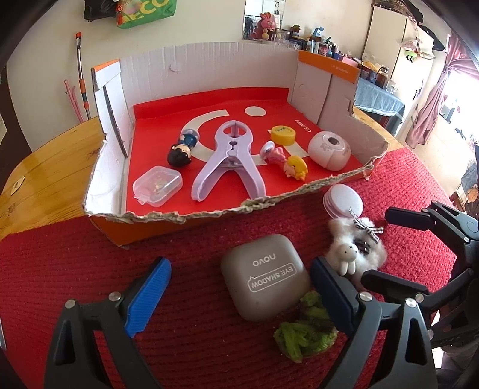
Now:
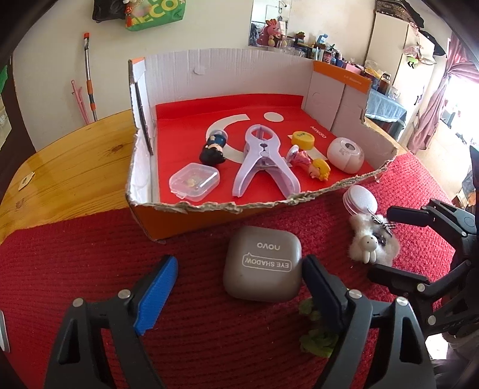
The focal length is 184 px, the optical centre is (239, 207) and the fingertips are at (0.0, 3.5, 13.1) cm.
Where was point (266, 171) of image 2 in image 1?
[235, 171]
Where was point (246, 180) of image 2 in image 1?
[209, 182]
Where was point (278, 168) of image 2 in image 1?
[244, 168]
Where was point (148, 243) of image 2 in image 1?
[113, 249]
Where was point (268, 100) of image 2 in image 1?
[251, 93]
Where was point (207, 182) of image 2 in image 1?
[167, 186]
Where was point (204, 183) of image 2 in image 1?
[165, 187]
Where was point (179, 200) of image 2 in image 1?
[139, 206]
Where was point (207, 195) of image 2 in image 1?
[168, 199]
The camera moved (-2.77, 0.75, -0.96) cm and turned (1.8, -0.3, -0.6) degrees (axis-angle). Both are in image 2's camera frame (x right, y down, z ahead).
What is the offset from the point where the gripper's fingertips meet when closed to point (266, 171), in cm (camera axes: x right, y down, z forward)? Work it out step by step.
Match in image 1: (235, 171)
Lens distortion: small
With the camera's turn undone = (235, 171) rotated by (-1.8, 0.3, 0.6) degrees = (236, 177)
Disparity in x = 236 − 266 = -30 px
Pixels from centre = 236 − 239 = -3 px
Depth = (focal length × move right − pixels from centre × move ahead) / disparity = (184 × (-2.77) − (-3) × (-0.96)) / (-30) = (-509.68 − 2.88) / (-30) = -512.56 / (-30) = 17.1 cm
Right of the camera ≈ 2.5 cm
Down from the camera ≈ -3.5 cm
From the fingertips = (right, down, depth) − fingertips = (2.5, -3.5, 17.1) − (0.0, 3.5, 13.1) = (2.5, -7.0, 4.0) cm
Is that point where the fingertips would close? no
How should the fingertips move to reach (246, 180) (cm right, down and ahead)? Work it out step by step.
Match in image 1: (209, 182)
Lens distortion: small
With the camera's turn undone = (209, 182) rotated by (-1.8, 0.3, 0.6) degrees = (210, 188)
Disparity in x = 210 − 246 = -36 px
Pixels from centre = 210 − 239 = -29 px
Depth = (focal length × move right − pixels from centre × move ahead) / disparity = (184 × (-2.77) − (-29) × (-0.96)) / (-36) = (-509.68 − 27.84) / (-36) = -537.52 / (-36) = 14.9 cm
Right of the camera = (x − centre x) × depth / focal length = (246 − 239) × 14.9 / 184 = 0.6 cm
Down from the camera = (y − centre y) × depth / focal length = (180 − 207) × 14.9 / 184 = -2.2 cm
From the fingertips = (right, down, depth) − fingertips = (0.6, -2.2, 14.9) − (0.0, 3.5, 13.1) = (0.6, -5.7, 1.8) cm
Is that point where the fingertips would close? no
